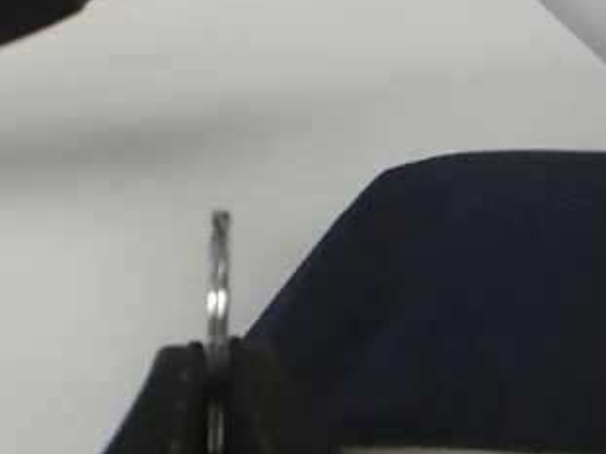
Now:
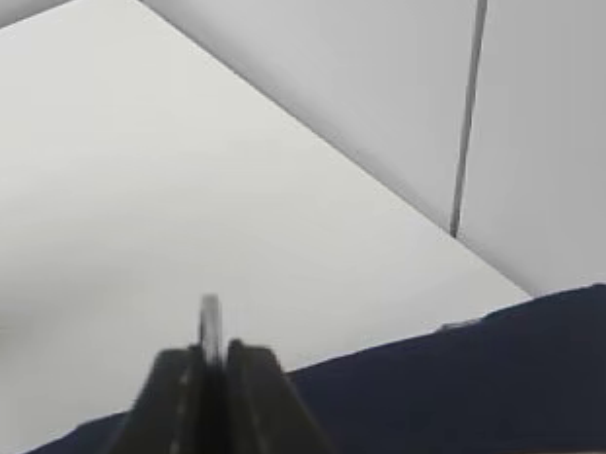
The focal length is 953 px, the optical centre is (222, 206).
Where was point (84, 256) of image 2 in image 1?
[328, 122]
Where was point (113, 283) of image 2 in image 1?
[357, 156]
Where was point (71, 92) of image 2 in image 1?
out of view
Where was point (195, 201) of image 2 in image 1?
[456, 99]
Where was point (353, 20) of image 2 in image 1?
out of view
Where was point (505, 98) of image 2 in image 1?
out of view
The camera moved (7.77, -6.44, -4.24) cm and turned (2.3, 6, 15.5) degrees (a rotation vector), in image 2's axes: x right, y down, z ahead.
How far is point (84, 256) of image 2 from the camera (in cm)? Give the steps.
Same point in image 1: (328, 122)
Lens distortion: small
With the camera's turn undone = (328, 122) rotated by (-2.3, -6, -15.5) degrees = (208, 149)
Disparity in x = 208 - 84 = 124 px
Pixels from centre = 208 - 222 = -14 px
Depth = (focal length · move right - pixels from centre · move ahead) / disparity = (953 · 7.77 - (-14) · (-4.24)) / 124 = (7404.81 - 59.36) / 124 = 7345.45 / 124 = 59.2 cm
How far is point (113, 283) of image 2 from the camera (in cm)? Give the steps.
Same point in image 1: (357, 156)
Lens distortion: small
With the camera's turn undone = (357, 156) rotated by (-2.3, -6, -15.5) degrees = (244, 174)
Disparity in x = 244 - 113 = 131 px
Pixels from centre = 244 - 222 = 22 px
Depth = (focal length · move right - pixels from centre · move ahead) / disparity = (953 · 7.77 - 22 · (-4.24)) / 131 = (7404.81 - (-93.28)) / 131 = 7498.09 / 131 = 57.2 cm
